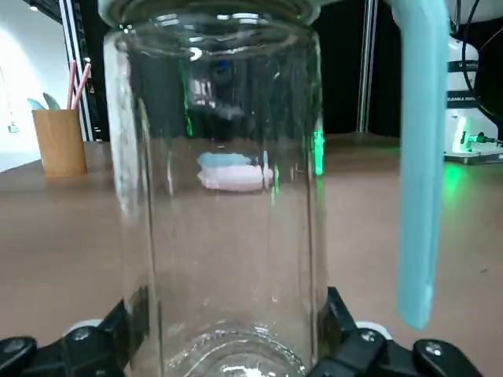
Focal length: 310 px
How much do the fingers need to go left or right to get in line with the jar at pixel <219, 196>?
2 mm to the left
As the gripper's camera sees it, which way, up or down, to aim at the jar at pixel <219, 196>?
A: down
B: up
B
